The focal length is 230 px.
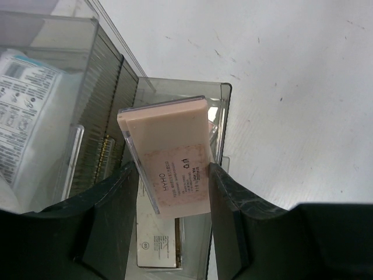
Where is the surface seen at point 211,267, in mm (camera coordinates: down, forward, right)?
(155, 282, 36)

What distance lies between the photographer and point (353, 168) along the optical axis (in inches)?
10.87

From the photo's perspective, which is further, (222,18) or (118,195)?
(222,18)

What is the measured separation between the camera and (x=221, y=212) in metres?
0.090

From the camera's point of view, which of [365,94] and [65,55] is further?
[365,94]

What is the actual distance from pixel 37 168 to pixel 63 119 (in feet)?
0.133

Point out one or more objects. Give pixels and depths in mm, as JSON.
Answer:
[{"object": "white-blue sachet", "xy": [26, 123], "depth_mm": 176}, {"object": "pink eyeshadow palette", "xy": [169, 153], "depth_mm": 131}, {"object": "brown palette", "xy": [157, 241], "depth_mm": 263}]

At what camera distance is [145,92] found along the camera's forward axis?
32.9 centimetres

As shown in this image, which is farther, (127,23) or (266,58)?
(127,23)

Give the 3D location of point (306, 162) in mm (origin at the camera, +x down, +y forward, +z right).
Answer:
(25, 286, 156)

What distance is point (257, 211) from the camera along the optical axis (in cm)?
7.1

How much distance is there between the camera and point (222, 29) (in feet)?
1.088

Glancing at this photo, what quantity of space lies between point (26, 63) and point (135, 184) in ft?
0.495

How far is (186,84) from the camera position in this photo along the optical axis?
1.068ft

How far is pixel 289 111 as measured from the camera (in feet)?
0.980

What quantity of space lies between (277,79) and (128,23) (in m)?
0.241

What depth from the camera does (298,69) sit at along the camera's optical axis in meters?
0.306

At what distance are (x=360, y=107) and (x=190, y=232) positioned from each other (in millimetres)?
266
